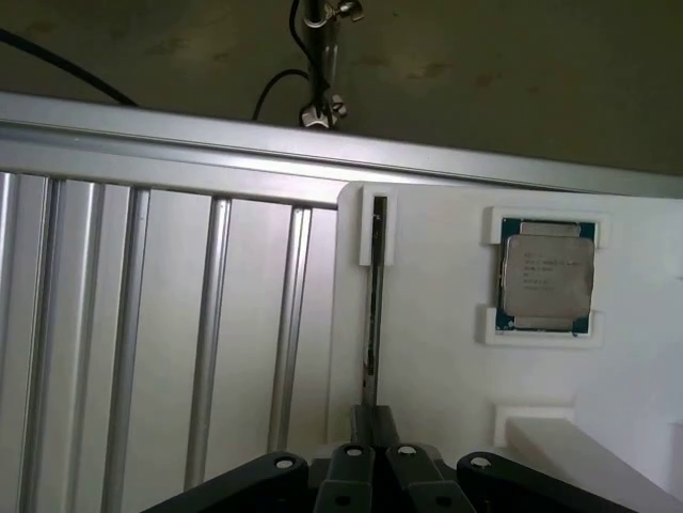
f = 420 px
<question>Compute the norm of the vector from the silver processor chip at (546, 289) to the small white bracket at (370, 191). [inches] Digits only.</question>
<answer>3.6</answer>
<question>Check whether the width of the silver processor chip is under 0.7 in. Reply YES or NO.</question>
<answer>NO</answer>
